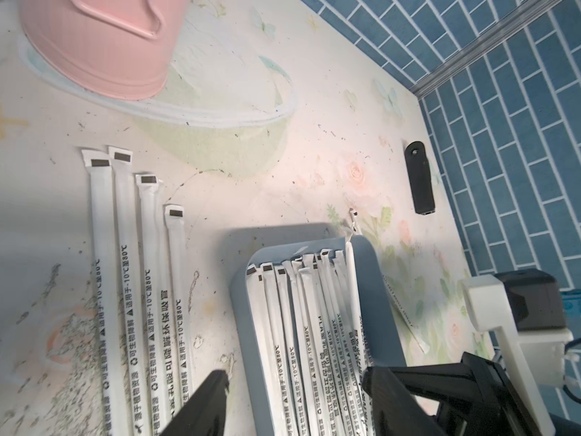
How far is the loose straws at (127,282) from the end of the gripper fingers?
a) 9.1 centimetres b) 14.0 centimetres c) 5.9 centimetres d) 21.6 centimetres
b)
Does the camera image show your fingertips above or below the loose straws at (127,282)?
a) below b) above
a)
